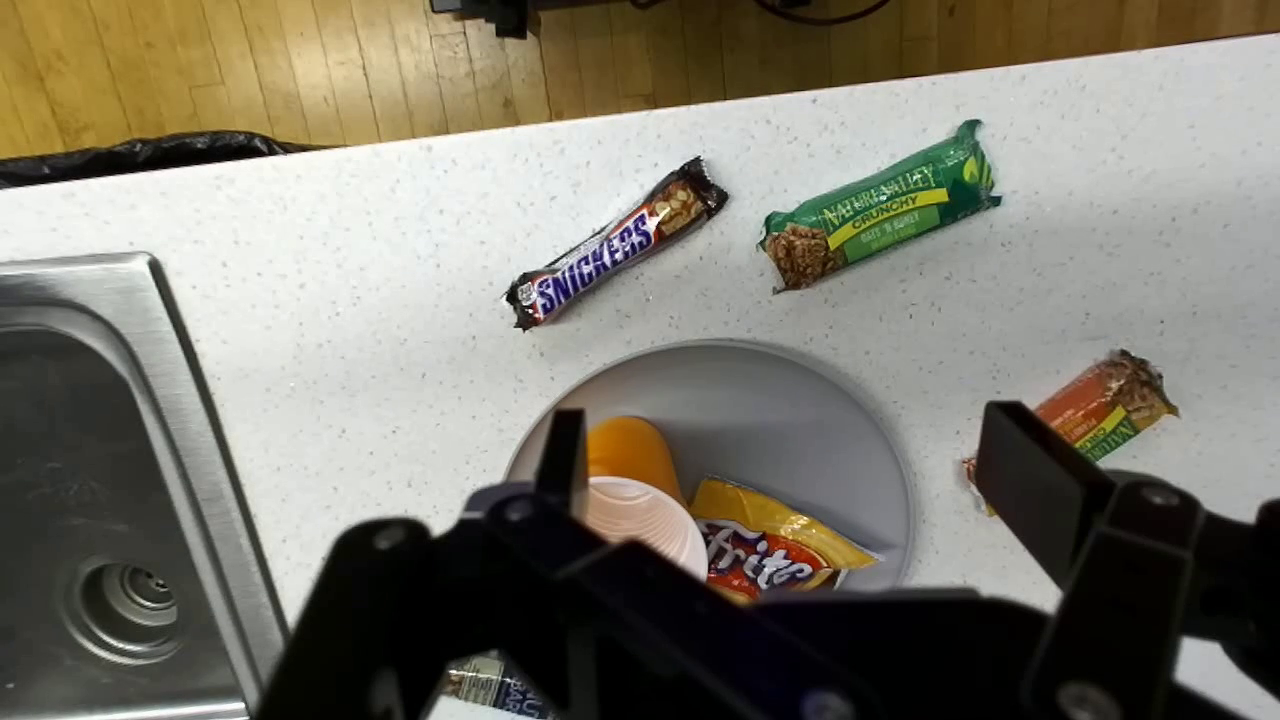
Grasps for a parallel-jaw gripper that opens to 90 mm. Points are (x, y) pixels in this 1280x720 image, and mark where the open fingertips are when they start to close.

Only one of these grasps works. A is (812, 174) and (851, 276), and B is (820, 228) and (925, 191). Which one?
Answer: A

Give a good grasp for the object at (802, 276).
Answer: [[855, 159], [889, 258]]

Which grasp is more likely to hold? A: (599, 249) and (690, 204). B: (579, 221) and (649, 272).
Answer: B

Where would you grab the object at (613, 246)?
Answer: [[591, 213], [635, 280]]

